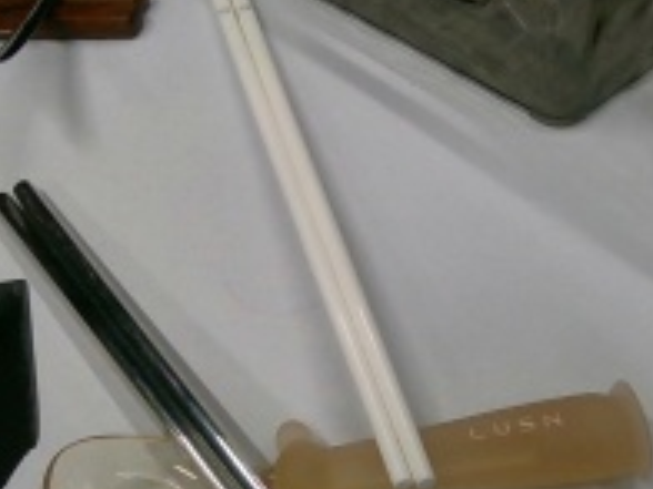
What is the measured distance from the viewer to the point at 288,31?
294 millimetres

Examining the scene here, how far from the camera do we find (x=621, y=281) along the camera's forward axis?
19.0cm

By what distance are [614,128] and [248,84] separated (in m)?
0.124

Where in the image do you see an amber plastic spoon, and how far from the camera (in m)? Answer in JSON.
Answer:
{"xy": [468, 457], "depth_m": 0.153}

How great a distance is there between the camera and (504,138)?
0.234 metres

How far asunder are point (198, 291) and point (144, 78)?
4.56 inches

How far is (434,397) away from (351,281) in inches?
1.50

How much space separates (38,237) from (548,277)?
0.495 feet

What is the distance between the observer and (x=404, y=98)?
0.254 m

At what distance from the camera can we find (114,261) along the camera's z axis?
217 mm

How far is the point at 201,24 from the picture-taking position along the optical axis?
30.5cm

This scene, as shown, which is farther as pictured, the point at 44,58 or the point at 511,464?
the point at 44,58

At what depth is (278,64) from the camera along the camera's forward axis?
277 millimetres

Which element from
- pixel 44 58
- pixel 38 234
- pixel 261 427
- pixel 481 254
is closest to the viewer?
pixel 261 427

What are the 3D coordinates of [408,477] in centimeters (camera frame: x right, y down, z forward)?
(1.7, 4.9, 15.2)

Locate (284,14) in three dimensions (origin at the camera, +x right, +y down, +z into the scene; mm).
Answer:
(-17, -96, 302)

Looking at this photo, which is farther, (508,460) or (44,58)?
(44,58)

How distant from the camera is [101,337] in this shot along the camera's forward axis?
0.193 meters
